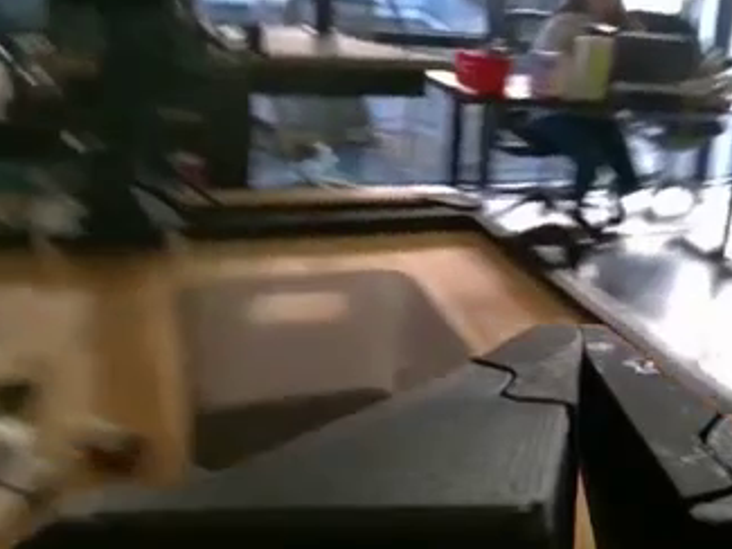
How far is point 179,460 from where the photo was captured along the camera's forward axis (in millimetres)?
426

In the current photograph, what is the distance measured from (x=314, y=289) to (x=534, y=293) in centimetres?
25.9

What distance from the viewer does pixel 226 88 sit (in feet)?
3.51

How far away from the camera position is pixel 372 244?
0.77 m

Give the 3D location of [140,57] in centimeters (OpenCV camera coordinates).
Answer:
(-16.5, -16.4, 57.9)

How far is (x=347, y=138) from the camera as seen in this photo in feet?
10.88

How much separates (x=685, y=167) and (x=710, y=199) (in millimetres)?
243

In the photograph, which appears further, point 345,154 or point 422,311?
point 345,154

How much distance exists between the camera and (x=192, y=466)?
0.42m

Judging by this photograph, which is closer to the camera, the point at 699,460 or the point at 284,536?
the point at 284,536

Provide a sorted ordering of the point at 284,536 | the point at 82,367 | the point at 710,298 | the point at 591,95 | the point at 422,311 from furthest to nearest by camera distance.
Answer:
the point at 710,298 → the point at 591,95 → the point at 82,367 → the point at 422,311 → the point at 284,536

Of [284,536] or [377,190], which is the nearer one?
[284,536]

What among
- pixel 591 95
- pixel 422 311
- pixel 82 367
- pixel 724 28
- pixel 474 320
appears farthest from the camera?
pixel 724 28

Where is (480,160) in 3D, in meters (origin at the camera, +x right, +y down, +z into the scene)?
(0.548, -0.540, 3.403)

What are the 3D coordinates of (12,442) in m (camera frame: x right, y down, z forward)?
(-0.177, 0.085, 0.421)

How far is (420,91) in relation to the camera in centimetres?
123.4

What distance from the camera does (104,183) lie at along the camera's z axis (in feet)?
2.36

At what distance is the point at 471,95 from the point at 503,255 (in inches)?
69.42

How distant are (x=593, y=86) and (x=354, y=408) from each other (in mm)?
2217

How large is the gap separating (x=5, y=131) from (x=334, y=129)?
7.858 feet

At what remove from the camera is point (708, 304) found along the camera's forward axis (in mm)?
2715

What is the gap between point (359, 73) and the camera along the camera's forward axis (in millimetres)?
1157

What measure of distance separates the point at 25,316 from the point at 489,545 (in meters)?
0.61
